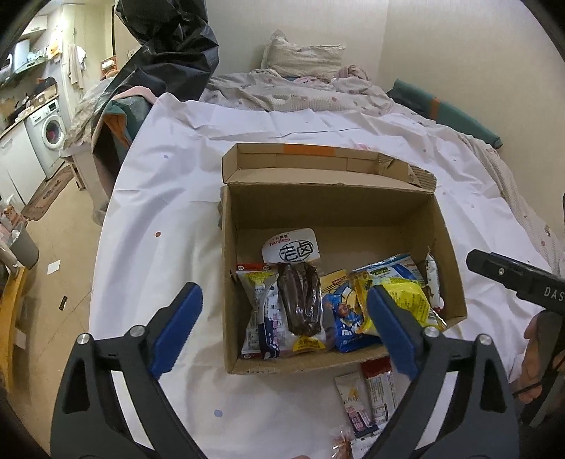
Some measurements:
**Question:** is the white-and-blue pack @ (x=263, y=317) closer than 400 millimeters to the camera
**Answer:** yes

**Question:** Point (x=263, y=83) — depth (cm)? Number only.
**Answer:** 103.0

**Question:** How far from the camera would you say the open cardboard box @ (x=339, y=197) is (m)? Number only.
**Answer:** 0.257

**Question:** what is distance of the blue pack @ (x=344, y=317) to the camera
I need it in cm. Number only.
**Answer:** 22.7

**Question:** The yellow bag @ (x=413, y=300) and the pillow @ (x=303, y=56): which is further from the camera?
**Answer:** pillow

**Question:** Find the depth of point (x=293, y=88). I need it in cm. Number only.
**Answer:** 89.4

